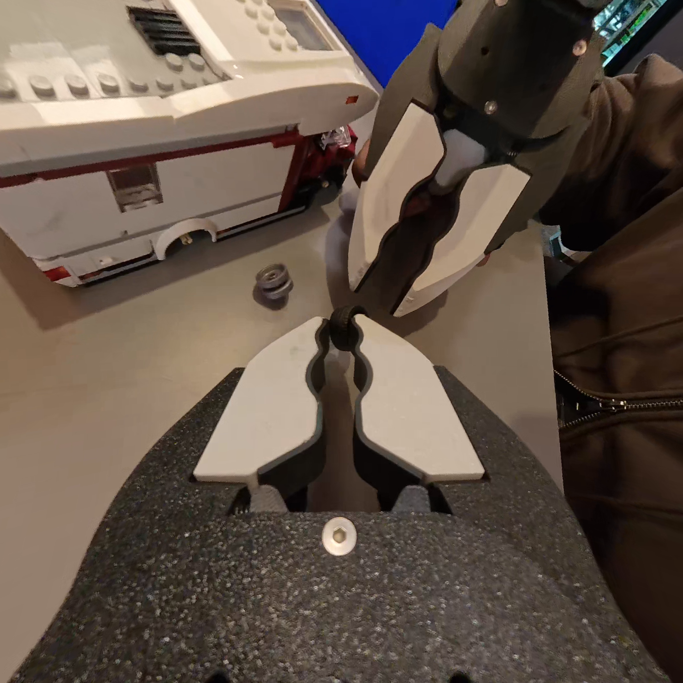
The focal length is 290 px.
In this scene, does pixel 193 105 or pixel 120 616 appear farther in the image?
pixel 193 105

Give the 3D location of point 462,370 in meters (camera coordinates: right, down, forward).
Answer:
(0.088, 0.021, 0.208)

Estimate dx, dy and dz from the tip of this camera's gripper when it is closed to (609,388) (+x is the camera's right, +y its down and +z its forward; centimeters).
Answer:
(23.4, 5.1, 10.6)

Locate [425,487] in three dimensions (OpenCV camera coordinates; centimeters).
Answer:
(1.8, 3.2, 6.2)

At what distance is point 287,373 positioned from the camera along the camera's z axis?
91 mm

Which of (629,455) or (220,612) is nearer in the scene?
(220,612)

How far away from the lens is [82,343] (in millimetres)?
123

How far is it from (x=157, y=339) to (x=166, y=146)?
0.080 m

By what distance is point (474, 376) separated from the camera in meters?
0.211

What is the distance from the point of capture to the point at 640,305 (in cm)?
24.6

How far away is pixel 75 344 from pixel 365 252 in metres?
0.138

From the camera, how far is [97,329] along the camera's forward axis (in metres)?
0.127

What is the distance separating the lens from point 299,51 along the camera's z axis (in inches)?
4.68

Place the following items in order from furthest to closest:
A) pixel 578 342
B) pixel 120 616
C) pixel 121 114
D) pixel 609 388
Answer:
pixel 578 342, pixel 609 388, pixel 121 114, pixel 120 616

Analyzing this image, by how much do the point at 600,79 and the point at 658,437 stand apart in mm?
229

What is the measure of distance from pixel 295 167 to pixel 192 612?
179 millimetres

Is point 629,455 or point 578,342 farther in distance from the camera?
point 578,342

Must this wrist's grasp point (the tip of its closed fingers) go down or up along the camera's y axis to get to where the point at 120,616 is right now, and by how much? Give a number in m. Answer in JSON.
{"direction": "down", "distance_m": 0.049}

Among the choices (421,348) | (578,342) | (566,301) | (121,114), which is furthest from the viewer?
(566,301)

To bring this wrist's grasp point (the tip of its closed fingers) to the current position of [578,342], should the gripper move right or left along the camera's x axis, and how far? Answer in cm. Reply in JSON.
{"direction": "right", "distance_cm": 24.2}

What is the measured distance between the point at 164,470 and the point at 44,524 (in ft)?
0.277

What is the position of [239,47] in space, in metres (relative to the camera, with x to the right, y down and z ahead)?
(-0.038, -0.109, 0.107)

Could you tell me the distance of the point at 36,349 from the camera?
0.117 metres

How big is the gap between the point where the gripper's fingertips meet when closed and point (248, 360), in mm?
52

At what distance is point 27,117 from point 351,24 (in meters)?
0.339

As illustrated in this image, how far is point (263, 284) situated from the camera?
0.511ft

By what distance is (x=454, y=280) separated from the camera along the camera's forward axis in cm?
15.4
